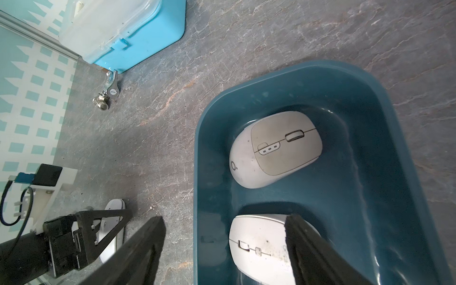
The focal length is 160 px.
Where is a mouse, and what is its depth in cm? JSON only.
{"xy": [277, 144], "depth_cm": 16.0}
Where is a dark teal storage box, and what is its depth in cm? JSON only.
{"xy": [357, 193], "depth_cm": 14.9}
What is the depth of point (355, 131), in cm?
15.2
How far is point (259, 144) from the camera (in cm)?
16.6
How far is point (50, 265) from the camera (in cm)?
21.2
